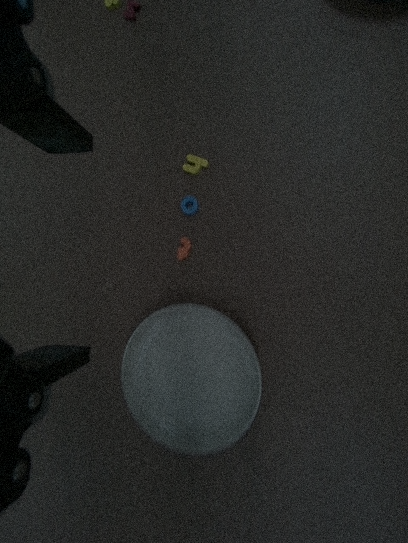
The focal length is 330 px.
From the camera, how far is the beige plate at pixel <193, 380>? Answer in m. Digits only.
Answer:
0.459
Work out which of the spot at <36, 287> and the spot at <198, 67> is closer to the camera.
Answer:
spot at <198, 67>
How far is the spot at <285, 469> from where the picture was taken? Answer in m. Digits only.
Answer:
0.424
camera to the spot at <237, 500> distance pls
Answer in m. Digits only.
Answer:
0.440
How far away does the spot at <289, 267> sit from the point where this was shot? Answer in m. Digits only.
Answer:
0.427
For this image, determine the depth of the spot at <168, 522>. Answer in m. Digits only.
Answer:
0.468
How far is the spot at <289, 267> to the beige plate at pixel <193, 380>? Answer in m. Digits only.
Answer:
0.204
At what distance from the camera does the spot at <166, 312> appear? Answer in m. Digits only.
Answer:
0.452
